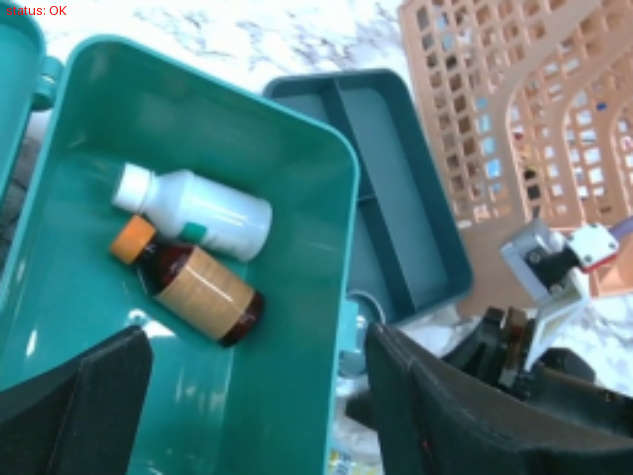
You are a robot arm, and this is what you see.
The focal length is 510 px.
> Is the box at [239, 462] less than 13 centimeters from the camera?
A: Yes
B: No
B
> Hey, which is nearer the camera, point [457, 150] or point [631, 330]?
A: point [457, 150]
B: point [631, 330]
A
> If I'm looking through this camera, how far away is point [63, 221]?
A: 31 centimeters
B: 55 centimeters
A
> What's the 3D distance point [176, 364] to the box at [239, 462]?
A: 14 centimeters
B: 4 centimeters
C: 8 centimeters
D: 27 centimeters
C
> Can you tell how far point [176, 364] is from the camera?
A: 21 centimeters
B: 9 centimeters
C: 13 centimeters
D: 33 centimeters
D
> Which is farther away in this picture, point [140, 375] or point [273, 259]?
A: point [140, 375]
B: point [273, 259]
B
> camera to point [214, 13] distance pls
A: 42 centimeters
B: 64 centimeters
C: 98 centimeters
A
